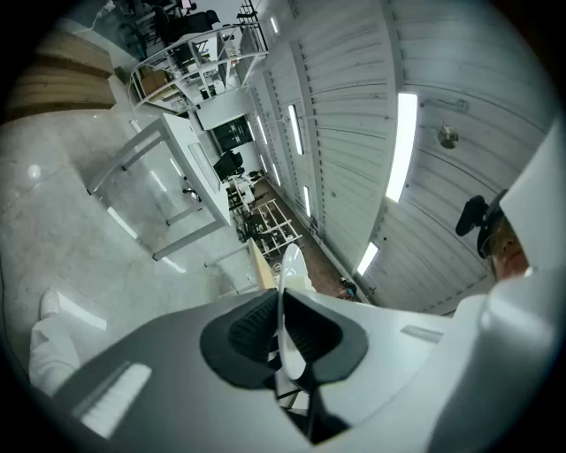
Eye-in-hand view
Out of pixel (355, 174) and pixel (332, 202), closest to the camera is pixel (355, 174).
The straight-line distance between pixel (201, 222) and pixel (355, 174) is 2.63m.
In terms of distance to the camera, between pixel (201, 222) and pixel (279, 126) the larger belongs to pixel (279, 126).
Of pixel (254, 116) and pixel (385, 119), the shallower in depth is pixel (385, 119).
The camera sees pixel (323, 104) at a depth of 1.80m.
